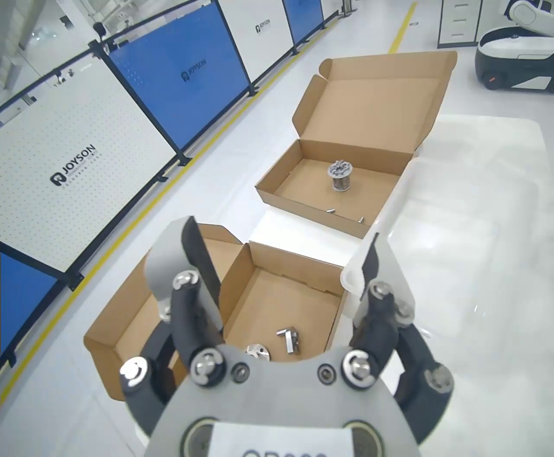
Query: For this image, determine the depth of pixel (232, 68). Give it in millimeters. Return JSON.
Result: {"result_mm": 2217}
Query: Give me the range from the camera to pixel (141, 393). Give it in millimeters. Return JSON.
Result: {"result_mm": 65}
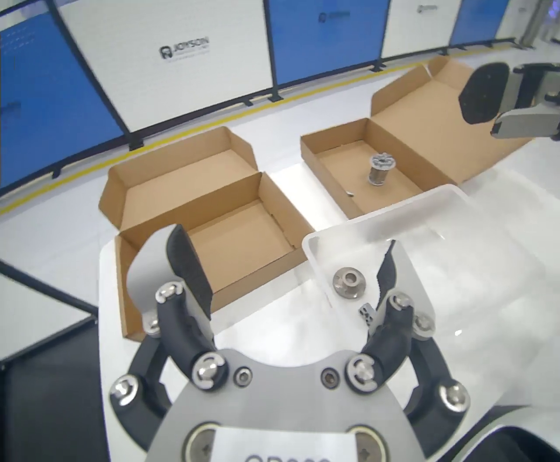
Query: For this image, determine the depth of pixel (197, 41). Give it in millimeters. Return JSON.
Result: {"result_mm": 1439}
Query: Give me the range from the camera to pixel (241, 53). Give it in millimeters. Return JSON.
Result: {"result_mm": 1607}
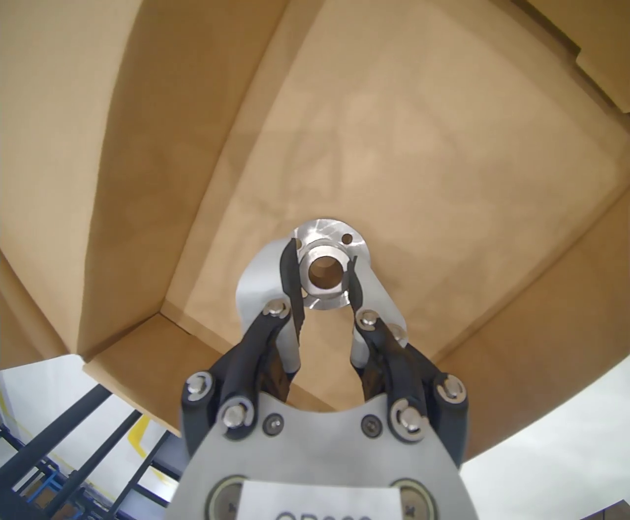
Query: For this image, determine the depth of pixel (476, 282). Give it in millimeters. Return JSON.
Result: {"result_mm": 139}
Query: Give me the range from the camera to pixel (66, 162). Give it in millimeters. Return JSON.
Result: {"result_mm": 91}
